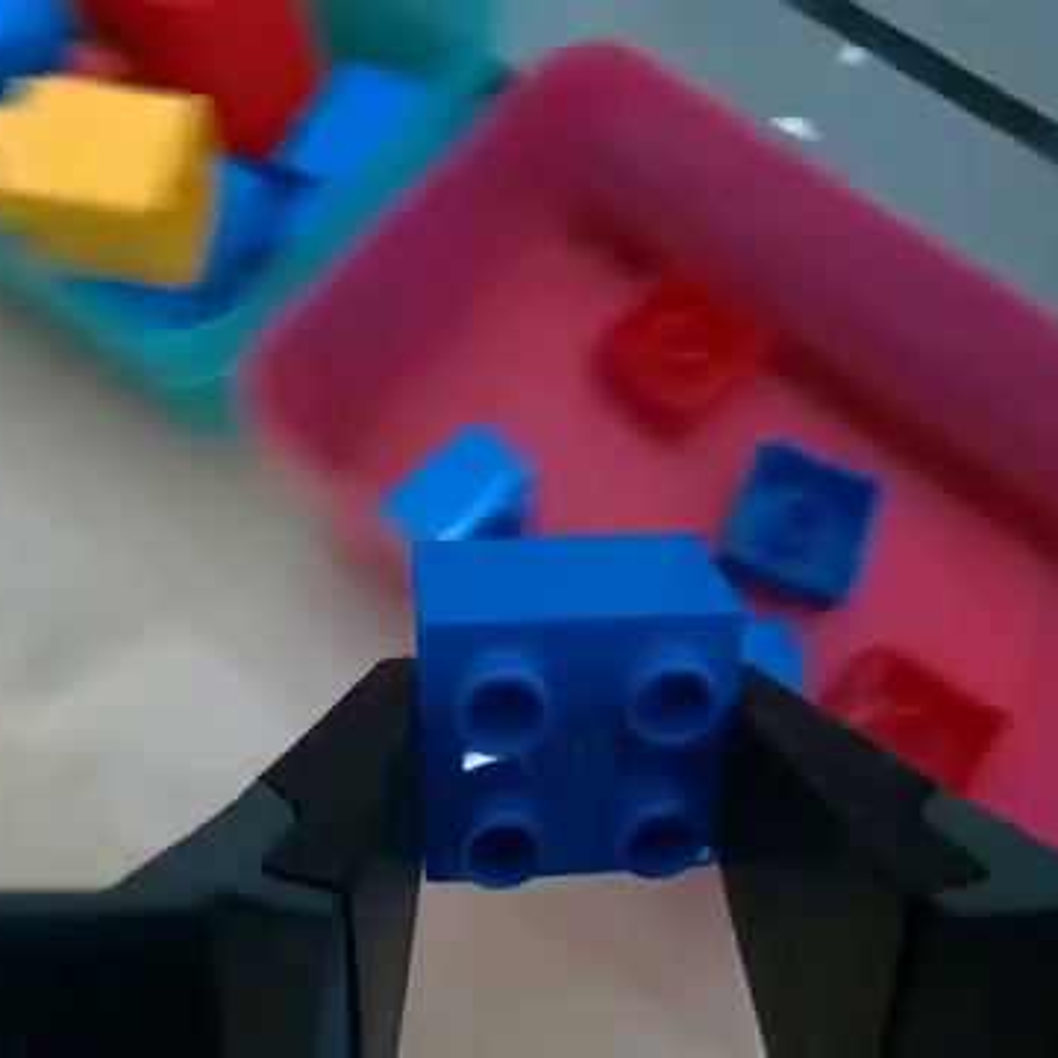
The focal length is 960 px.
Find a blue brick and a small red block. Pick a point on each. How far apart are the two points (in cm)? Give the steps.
Blue brick: pixel (574, 627), depth ≈ 8.8 cm
Small red block: pixel (894, 700), depth ≈ 21.4 cm
Gap in the image plane ≈ 8.9 cm
Depth gap = 21.4 - 8.8 = 12.6 cm
Total distance = sqrt(gap in the image plane^2 + depth gap^2) = sqrt(8.9^2 + 12.6^2) = 15.4 cm
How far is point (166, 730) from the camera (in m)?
0.225
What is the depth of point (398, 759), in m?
0.080
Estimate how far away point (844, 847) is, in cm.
6.9
